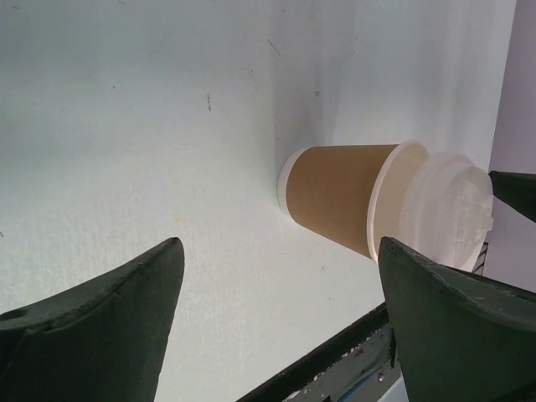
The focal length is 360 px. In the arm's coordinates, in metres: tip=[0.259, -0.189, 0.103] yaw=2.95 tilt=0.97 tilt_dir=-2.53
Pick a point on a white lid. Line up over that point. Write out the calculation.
White lid: pixel (445, 209)
Spot straight below the gripper: (164, 204)
Offset right in the picture ≈ 0.112 m
Offset up in the picture ≈ -0.003 m
Picture right, in the arm's axes = (cos(yaw), sin(yaw)) = (cos(2.95), sin(2.95)) = (-0.982, 0.190)
Picture up, in the arm's axes = (-sin(yaw), cos(yaw)) = (-0.190, -0.982)
Move = offset right * picture right + offset up * picture up = 0.112 * (-0.982, 0.190) + (-0.003) * (-0.190, -0.982) = (-0.109, 0.024) m
Goal = tip + move = (0.259, -0.189) + (-0.109, 0.024) = (0.150, -0.165) m
Length of the move = sqrt((-0.109)^2 + 0.024^2) = 0.112 m
Lined up before the move (within 0.02 m)? 0.112 >= 0.02, so no
